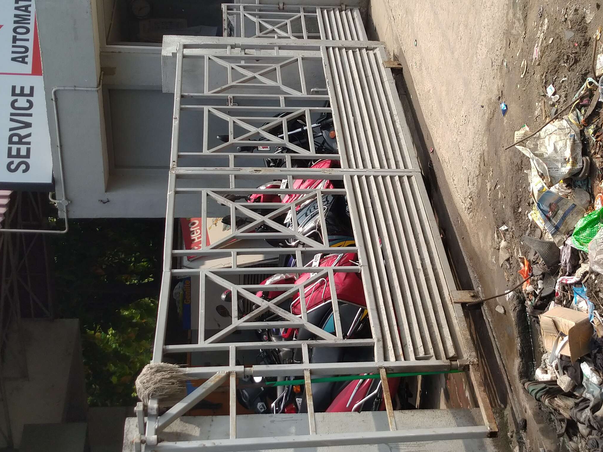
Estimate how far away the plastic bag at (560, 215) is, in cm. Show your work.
Endpoints: (536, 200), (576, 223)
True size ≈ 19.6 cm
Size in pixels = √((576 − 536)² + (223 − 200)²) = 46 px
Focal length ≈ 840 px
Distance = focal length × true size ÷ size in pixels = 840 × 19.6 ÷ 46 = 357.9 cm
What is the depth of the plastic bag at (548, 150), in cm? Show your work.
Endpoints: (525, 155), (575, 124)
True size ≈ 25.3 cm
Size in pixels = √((575 − 525)² + (155 − 124)²) = 59 px
Distance = focal length × true size ÷ size in pixels = 840 × 25.3 ÷ 59 = 360.2 cm
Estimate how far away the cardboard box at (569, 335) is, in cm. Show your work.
Endpoints: (571, 308), (571, 360)
True size ≈ 21.3 cm
Size in pixels = 360 − 308 = 52 px
Distance = focal length × true size ÷ size in pixels = 840 × 21.3 ÷ 52 = 344.1 cm
